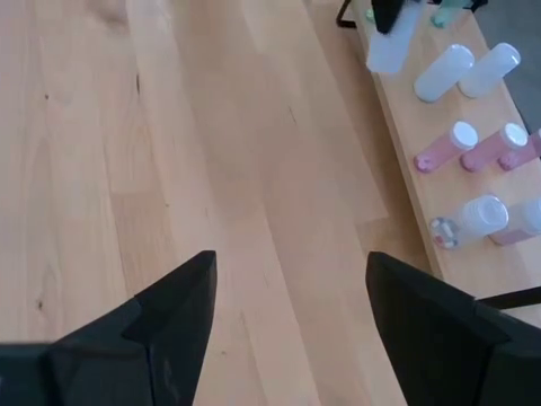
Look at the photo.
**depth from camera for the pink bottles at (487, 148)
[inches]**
roughly 15.0 in

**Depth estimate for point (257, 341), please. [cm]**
roughly 32.6 cm

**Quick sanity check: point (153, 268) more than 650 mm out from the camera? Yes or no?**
no

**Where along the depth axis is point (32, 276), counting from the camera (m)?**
roughly 0.294 m

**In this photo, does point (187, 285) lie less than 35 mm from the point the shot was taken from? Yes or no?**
no

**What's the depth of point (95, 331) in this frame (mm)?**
roughly 60 mm

